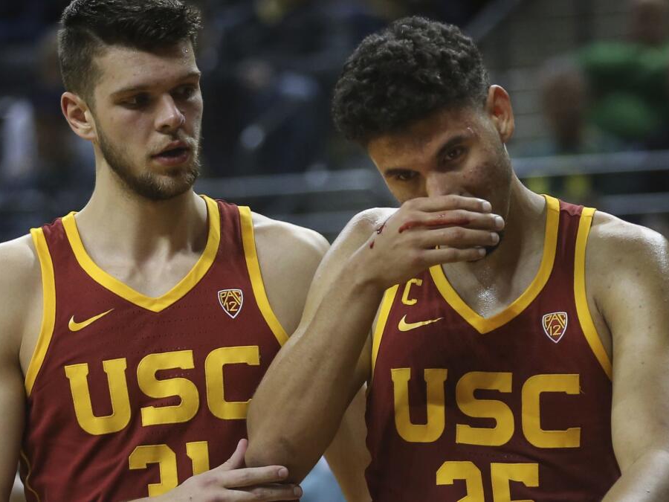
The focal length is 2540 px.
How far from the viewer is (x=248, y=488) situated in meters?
6.55

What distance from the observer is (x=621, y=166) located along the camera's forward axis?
15.5 metres

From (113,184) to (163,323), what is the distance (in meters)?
0.49

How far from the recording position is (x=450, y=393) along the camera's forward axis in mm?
6758

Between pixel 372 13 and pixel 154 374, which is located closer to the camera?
pixel 154 374

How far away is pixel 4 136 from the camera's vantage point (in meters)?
21.9

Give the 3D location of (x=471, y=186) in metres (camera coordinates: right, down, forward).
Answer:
(0.35, -0.17, 6.48)

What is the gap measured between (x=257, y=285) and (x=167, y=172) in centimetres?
45

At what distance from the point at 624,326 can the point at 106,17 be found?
1761 millimetres

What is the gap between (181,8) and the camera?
23.8 feet

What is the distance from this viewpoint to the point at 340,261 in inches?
275

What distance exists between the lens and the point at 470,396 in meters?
6.71

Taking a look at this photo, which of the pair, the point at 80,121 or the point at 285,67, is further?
the point at 285,67

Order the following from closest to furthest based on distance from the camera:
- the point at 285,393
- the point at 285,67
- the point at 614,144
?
the point at 285,393
the point at 614,144
the point at 285,67

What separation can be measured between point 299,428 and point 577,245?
0.90m

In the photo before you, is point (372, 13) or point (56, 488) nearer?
point (56, 488)

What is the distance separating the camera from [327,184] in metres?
16.3

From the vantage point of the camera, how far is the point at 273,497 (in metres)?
6.56

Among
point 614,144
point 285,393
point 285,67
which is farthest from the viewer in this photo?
point 285,67

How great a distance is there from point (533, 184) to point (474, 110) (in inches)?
344

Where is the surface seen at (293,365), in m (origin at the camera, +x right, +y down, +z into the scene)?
(-0.11, 0.30, 6.61)

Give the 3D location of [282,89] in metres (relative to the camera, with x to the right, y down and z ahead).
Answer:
(-0.40, -1.22, 19.16)

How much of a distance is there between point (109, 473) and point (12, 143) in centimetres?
1425
